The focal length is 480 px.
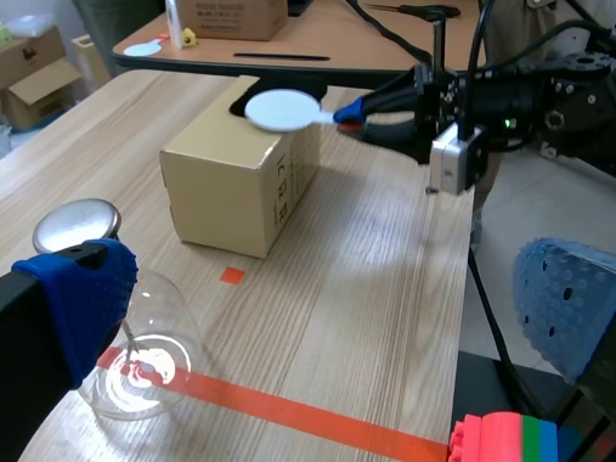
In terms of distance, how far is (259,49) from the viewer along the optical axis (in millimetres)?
874

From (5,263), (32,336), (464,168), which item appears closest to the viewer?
(32,336)

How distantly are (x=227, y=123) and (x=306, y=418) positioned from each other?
27.3 cm

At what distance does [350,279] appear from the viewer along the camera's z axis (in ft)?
1.447

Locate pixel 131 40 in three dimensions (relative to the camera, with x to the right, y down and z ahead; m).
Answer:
(-0.350, -0.379, 0.937)

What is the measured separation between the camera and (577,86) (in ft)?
1.219

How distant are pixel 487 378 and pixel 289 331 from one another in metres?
0.359

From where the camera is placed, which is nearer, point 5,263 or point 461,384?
point 5,263

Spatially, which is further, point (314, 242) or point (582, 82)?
point (314, 242)

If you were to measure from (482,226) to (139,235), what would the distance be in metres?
1.398

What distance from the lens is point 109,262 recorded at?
0.101 metres

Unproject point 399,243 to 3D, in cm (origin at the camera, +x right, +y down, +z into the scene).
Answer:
(8.9, 1.3, 47.6)

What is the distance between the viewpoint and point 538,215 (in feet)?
5.561

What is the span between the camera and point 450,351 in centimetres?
37.9

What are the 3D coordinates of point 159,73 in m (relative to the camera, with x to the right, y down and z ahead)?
(-0.256, -0.272, 0.818)

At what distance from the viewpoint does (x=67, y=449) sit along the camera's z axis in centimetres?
32.2

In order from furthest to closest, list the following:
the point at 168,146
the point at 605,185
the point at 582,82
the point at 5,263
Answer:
1. the point at 605,185
2. the point at 5,263
3. the point at 168,146
4. the point at 582,82

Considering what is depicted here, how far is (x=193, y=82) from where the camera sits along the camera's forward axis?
2.578 feet

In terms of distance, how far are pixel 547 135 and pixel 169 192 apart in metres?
0.332

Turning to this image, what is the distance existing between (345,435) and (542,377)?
1.339ft

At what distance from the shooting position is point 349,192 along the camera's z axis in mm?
542

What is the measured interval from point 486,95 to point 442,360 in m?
0.213

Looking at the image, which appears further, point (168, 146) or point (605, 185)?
point (605, 185)
